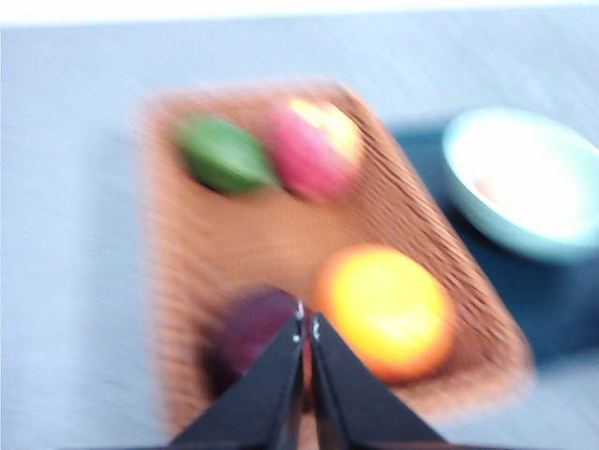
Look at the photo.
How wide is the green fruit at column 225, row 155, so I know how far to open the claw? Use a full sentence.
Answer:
In reality, the green fruit at column 225, row 155 is 2.2 in wide.
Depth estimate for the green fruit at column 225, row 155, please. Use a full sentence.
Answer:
Relative to the camera, the green fruit at column 225, row 155 sits at a depth of 13.5 in.
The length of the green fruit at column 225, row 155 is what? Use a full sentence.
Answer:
Taking its longest dimension, the green fruit at column 225, row 155 measures about 4.0 in.
